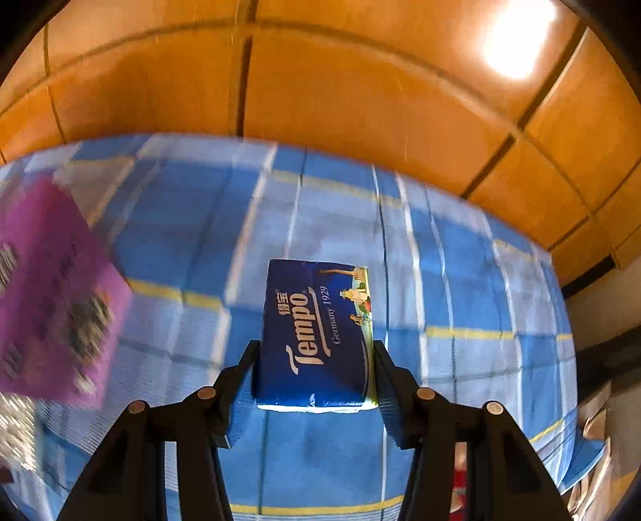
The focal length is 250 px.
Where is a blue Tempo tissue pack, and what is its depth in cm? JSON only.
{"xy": [315, 359], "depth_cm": 9.8}
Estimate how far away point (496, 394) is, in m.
0.198
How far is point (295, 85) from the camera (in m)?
0.226
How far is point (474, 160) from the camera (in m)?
0.287
